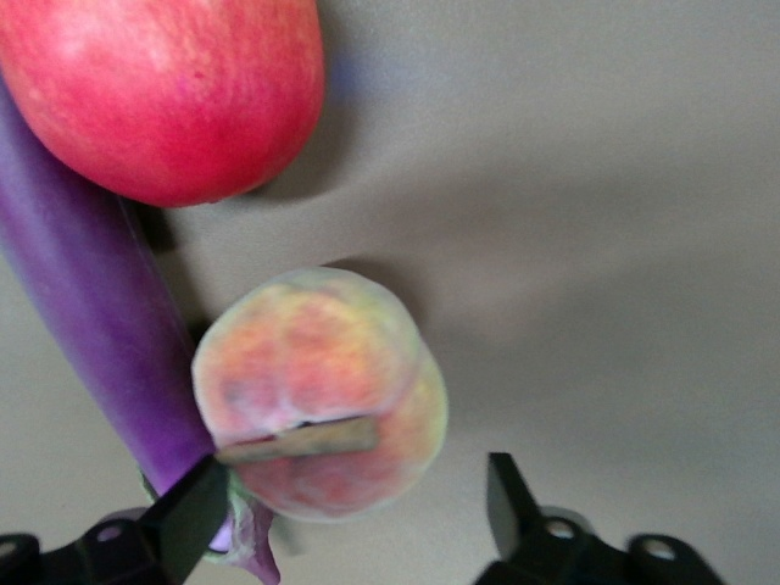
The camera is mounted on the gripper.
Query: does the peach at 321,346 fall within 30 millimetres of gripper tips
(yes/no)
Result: No.
